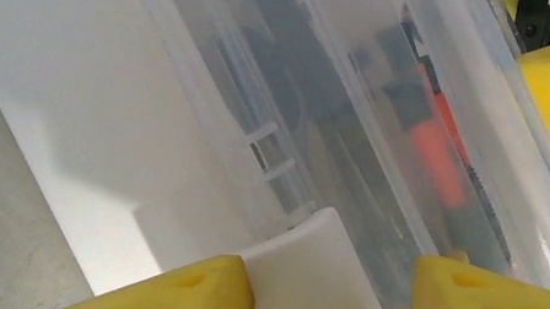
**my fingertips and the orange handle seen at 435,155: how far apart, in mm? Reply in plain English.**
The straight-line distance between the gripper tips and the orange handle seen at 435,155 is 37 mm.

